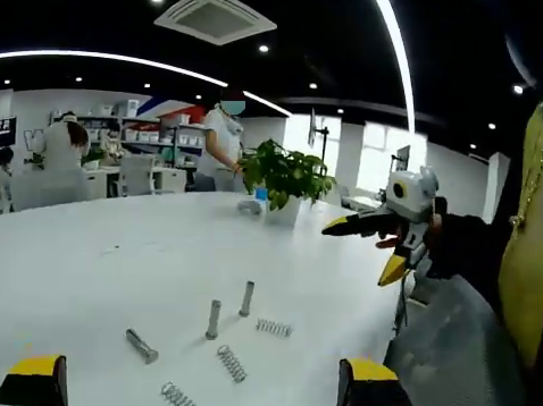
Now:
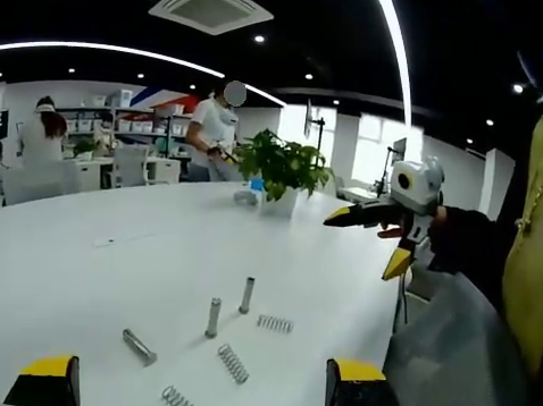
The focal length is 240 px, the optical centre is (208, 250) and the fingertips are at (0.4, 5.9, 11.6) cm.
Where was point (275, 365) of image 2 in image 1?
[273, 366]
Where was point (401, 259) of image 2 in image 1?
[396, 265]
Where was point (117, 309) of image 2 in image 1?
[119, 310]
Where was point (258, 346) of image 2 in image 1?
[257, 348]
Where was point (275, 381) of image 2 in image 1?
[273, 381]
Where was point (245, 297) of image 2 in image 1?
[245, 301]
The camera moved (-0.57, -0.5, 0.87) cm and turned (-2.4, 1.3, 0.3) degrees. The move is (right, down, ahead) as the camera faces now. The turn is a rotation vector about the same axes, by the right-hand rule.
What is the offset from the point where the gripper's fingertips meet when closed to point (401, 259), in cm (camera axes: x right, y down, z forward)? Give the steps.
In image 1: (396, 265)
Lens distortion: too large to triangulate
Depth ≈ 22.5 cm
Right of the camera ≈ 23.9 cm
Down from the camera ≈ 1.1 cm
Offset = (right, down, depth) − fingertips = (23.9, 1.1, 22.5) − (0.4, 5.9, 11.6) = (23.5, -4.8, 10.9) cm
Would the fingertips close on that exact spot? no
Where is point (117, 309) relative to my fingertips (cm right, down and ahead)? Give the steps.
In image 1: (119, 310)
Lens distortion: small
Corrected for the turn = (119, 310) rotated by (2.4, -1.3, -0.3) degrees = (114, 300)
Shift in y = 300 − 309 = -9 px, too small to triangulate
Depth ≈ 32.8 cm
Right of the camera ≈ -13.3 cm
Down from the camera ≈ 8.7 cm
Offset = (right, down, depth) − fingertips = (-13.3, 8.7, 32.8) − (0.4, 5.9, 11.6) = (-13.7, 2.8, 21.2) cm
Would the fingertips close on that exact spot? no
